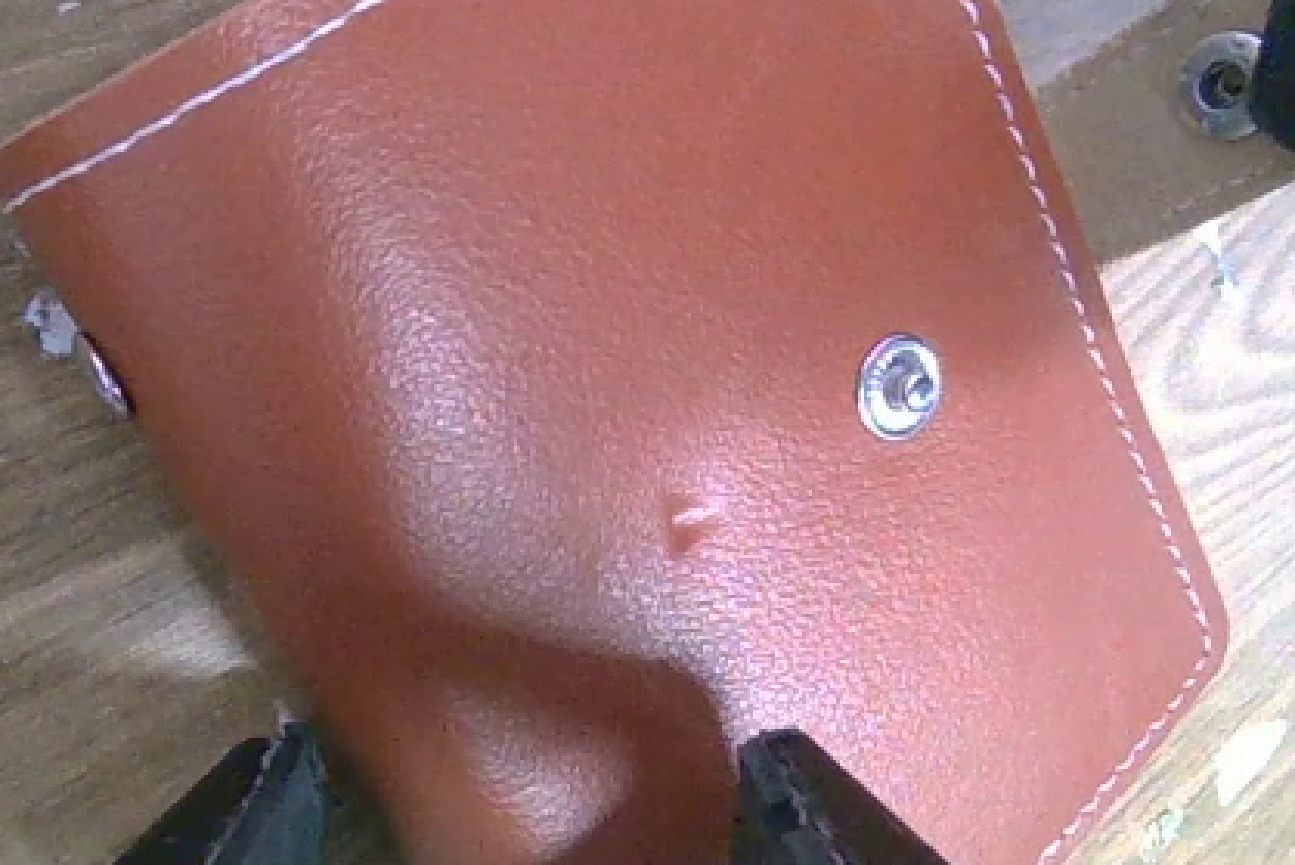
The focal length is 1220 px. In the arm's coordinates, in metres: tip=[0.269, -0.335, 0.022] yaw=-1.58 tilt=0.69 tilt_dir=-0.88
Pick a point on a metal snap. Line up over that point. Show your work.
Metal snap: at (899, 392)
Spot straight below the gripper: (522, 811)
Gap right in the picture ≈ 0.031 m
Gap up in the picture ≈ 0.032 m
Picture right, in the arm's axes = (cos(yaw), sin(yaw)) = (cos(-1.58), sin(-1.58)) = (-0.009, -1.000)
Picture up, in the arm's axes = (-sin(yaw), cos(yaw)) = (1.000, -0.009)
Move = gap right × picture right + gap up × picture up = 0.031 × (-0.009, -1.000) + 0.032 × (1.000, -0.009) = (0.032, -0.031) m
Goal = tip + move = (0.269, -0.335) + (0.032, -0.031) = (0.301, -0.366) m
Length of the move = √(0.032² + (-0.031)²) = 0.045 m
Lined up before the move (within 0.02 m)? 0.045 ≥ 0.02, so no
